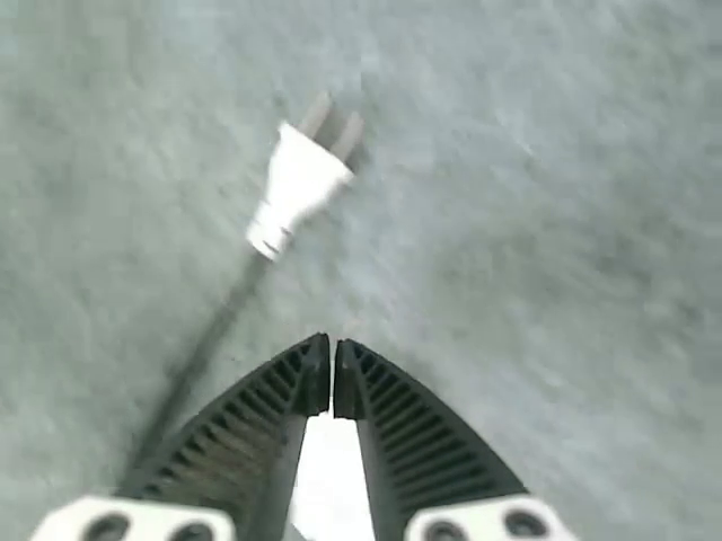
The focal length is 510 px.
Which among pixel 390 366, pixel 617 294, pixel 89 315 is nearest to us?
pixel 390 366

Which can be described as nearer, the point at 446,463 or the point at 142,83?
the point at 446,463

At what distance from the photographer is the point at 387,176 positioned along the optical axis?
171 mm

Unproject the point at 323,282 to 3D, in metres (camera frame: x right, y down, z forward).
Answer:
(-0.017, 0.004, 0.174)

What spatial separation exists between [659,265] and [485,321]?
2.21 inches

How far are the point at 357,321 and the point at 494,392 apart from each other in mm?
51

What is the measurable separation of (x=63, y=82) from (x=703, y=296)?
0.752 ft

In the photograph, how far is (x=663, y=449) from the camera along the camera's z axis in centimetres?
16.0

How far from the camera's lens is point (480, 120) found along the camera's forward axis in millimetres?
166

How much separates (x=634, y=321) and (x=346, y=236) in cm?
9.6

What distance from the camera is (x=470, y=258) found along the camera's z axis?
6.60 inches

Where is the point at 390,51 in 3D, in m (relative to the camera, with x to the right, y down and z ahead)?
(0.006, -0.073, 0.169)

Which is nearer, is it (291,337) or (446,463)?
(446,463)

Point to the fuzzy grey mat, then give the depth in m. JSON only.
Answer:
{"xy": [542, 225], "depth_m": 0.165}

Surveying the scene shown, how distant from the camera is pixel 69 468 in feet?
0.620

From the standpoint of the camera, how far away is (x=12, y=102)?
187 mm

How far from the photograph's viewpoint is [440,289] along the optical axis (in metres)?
0.169

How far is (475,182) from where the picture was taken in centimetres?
16.7
